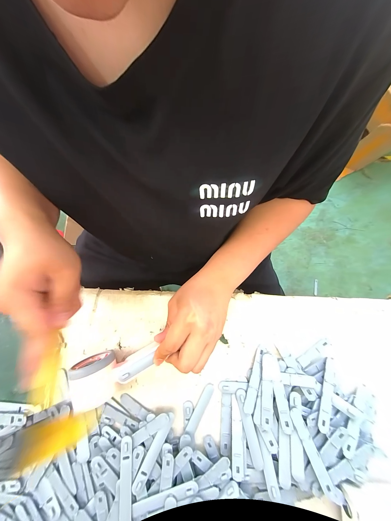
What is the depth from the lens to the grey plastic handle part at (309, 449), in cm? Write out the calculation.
Edge pixels: (292, 407), (334, 502)
True size across the view: about 13.5 cm
Size in the image = sqrt((334 - 292)^2 + (502 - 407)^2) = 104 px
Focal length: about 170 px
Distance = focal length * true size / size in the image = 170 * 13.5 / 104 = 22.1 cm
